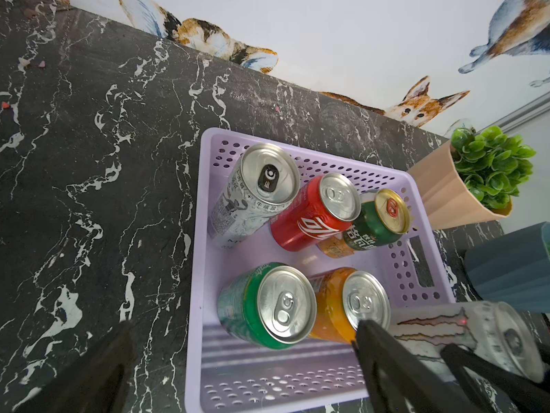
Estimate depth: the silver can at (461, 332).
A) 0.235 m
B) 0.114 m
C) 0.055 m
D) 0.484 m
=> A) 0.235 m
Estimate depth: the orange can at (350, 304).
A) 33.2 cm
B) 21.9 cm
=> B) 21.9 cm
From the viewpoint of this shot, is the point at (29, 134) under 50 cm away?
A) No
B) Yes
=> B) Yes
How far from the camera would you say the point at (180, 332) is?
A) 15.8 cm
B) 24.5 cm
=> B) 24.5 cm
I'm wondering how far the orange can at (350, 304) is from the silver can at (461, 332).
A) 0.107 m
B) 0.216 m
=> A) 0.107 m
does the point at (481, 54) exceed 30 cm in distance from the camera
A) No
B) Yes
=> B) Yes
